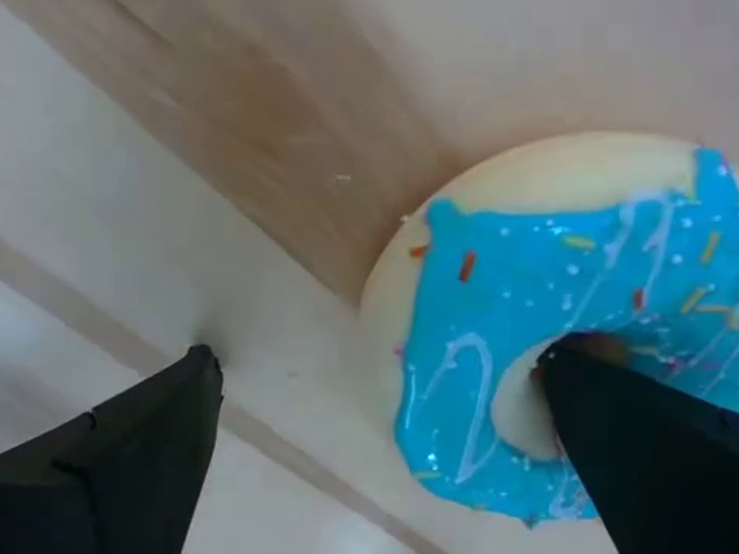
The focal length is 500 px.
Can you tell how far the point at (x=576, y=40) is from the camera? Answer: Its depth is about 8.9 cm.
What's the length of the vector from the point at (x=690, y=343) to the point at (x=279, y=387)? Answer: Just about 8.2 cm.
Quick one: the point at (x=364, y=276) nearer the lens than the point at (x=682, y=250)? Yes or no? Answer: no
